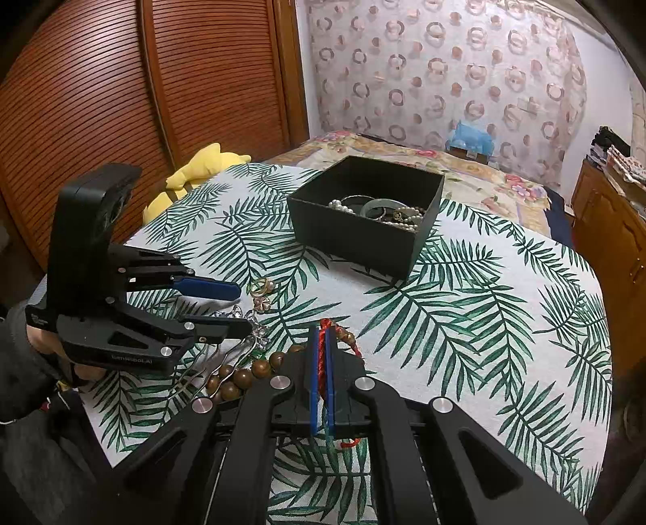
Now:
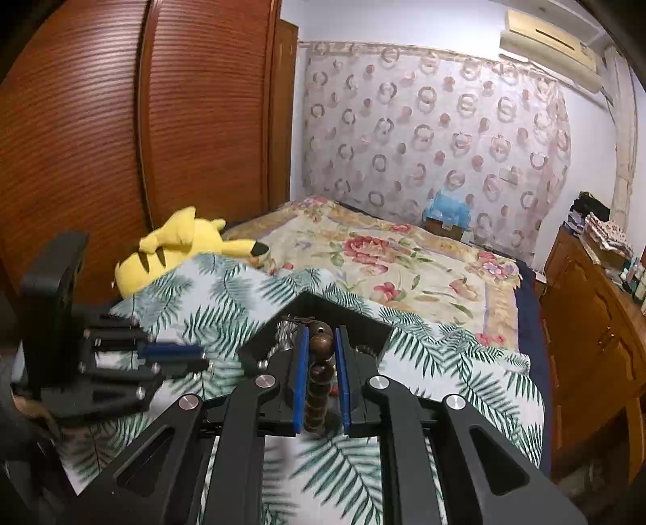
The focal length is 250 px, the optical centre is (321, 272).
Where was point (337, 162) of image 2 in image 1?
[354, 100]
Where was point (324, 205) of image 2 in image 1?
[346, 137]
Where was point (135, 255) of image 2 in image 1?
[163, 193]
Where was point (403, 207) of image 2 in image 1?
[426, 139]
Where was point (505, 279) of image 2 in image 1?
[535, 201]
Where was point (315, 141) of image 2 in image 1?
[328, 83]
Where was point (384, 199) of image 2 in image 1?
[406, 132]
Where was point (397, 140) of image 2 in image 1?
[411, 74]
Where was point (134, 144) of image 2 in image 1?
[148, 99]
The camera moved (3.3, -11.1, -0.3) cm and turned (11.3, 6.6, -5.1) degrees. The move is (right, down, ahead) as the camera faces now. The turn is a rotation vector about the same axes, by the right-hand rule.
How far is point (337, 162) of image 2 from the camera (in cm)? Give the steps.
Same point in image 1: (354, 100)
Lens distortion: too large to triangulate
Depth ≈ 207.0 cm
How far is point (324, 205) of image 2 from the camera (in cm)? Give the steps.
Same point in image 1: (346, 137)
Lens distortion: too large to triangulate
Depth ≈ 148.0 cm
